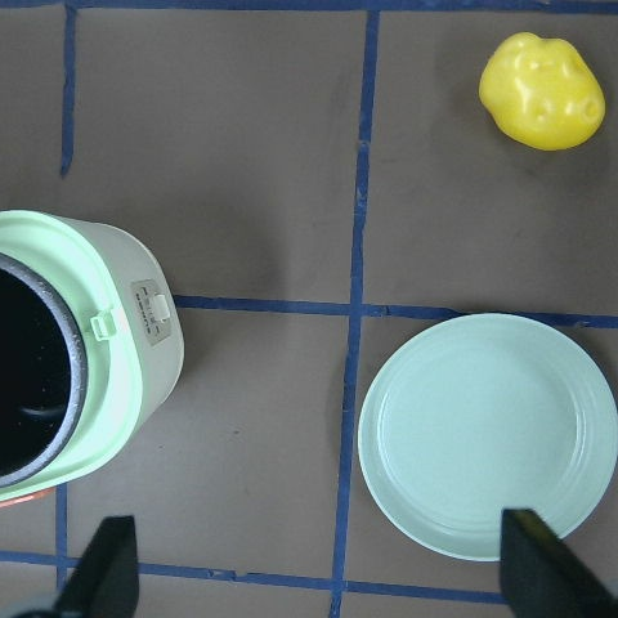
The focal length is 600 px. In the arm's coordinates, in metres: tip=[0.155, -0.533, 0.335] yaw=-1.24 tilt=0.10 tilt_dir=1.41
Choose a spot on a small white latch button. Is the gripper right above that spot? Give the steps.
Small white latch button: at (160, 308)
Going straight down, the gripper lands at: (324, 360)
Error right in the picture: about -0.115 m
Error up in the picture: about 0.049 m
Picture right, in the arm's axes = (cos(yaw), sin(yaw)) = (cos(-1.24), sin(-1.24)) = (0.325, -0.946)
Picture up, in the arm's axes = (-sin(yaw), cos(yaw)) = (0.946, 0.325)
Move = error right * picture right + error up * picture up = -0.115 * (0.325, -0.946) + 0.049 * (0.946, 0.325) = (0.009, 0.125) m
Target = tip + move = (0.155, -0.533) + (0.009, 0.125) = (0.164, -0.408) m
Distance to move = sqrt(0.009^2 + 0.125^2) = 0.125 m
Lined up (within 0.02 m)? 0.125 >= 0.02, so no
